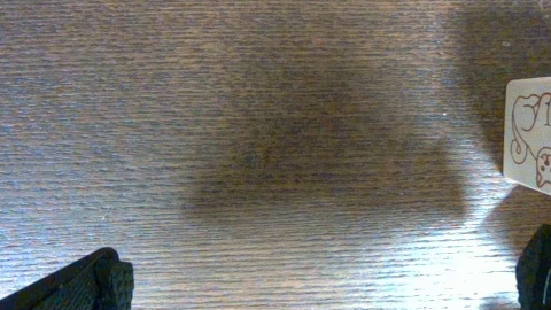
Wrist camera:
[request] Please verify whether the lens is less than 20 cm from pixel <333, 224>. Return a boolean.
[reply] true
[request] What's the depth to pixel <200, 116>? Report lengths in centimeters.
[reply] 11.3
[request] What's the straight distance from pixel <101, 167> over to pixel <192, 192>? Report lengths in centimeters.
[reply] 2.8
